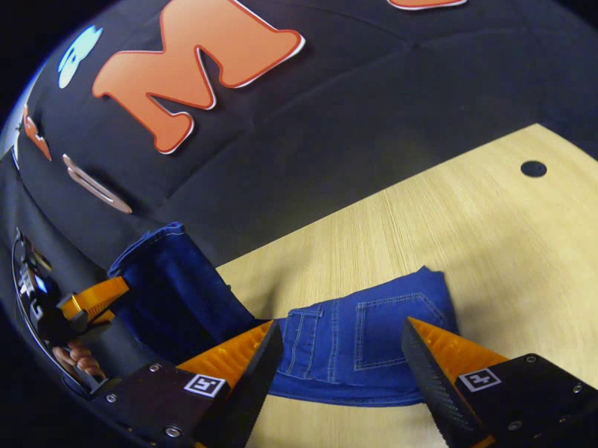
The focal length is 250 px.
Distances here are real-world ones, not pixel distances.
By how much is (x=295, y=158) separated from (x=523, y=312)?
48.9 cm

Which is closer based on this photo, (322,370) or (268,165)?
(322,370)

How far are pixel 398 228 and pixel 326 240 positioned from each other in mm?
183

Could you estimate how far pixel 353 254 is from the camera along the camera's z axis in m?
0.48

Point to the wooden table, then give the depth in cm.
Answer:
(489, 233), 30.1 cm

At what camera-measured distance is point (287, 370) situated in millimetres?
295

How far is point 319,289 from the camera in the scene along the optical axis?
1.547 feet

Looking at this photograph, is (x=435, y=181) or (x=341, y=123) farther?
(x=435, y=181)

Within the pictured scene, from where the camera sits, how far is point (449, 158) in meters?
0.46

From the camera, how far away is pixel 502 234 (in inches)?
11.07

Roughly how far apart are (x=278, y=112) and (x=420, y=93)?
26.0 cm

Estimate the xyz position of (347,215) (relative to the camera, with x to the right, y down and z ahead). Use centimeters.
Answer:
(12.1, -2.4, 58.9)

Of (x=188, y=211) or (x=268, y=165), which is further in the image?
(x=188, y=211)

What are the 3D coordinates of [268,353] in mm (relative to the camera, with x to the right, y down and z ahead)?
(-20, 82, 116)

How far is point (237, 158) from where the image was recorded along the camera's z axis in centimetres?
45.3

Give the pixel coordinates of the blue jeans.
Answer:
[370,337]

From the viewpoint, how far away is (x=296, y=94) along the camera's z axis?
0.34 metres

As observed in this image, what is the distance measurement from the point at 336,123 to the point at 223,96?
0.21 meters

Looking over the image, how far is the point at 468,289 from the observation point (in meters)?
0.27
